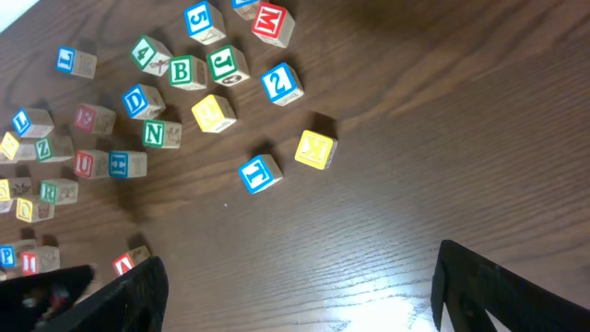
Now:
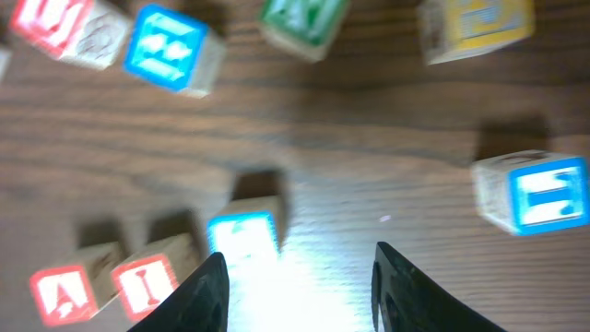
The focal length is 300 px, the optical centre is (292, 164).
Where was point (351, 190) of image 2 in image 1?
[209, 196]
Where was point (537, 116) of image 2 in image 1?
[267, 138]
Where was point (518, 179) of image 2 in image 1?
[242, 171]
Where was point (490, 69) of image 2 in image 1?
[242, 125]
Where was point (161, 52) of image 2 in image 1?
[117, 166]
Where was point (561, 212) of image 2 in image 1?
[262, 178]
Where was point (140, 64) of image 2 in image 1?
[112, 173]
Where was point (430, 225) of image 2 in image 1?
[245, 201]
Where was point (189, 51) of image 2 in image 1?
[125, 163]
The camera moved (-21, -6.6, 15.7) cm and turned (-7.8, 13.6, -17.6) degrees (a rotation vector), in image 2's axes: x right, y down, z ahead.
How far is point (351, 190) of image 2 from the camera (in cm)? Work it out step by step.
Match in image 1: (209, 196)
Lens distortion: small
With the camera's turn undone = (209, 196) rotated by (7.8, -13.6, 17.6) degrees = (126, 116)
Disparity in x = 126 - 351 = -225 px
Pixels from centre = 126 - 292 = -166 px
Depth = (focal length * move right - pixels from centre * move ahead) / disparity = (300 * (-21) - (-166) * 15.7) / (-225) = (-6300 - (-2606.2)) / (-225) = -3693.8 / (-225) = 16.4 cm
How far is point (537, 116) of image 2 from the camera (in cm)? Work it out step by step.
Match in image 1: (267, 138)
Lens distortion: small
With the camera's turn undone = (267, 138) rotated by (7.8, -13.6, 17.6) degrees = (208, 76)
Disparity in x = 208 - 537 = -329 px
Pixels from centre = 208 - 292 = -84 px
Depth = (focal length * move right - pixels from centre * move ahead) / disparity = (300 * (-21) - (-84) * 15.7) / (-329) = (-6300 - (-1318.8)) / (-329) = -4981.2 / (-329) = 15.1 cm
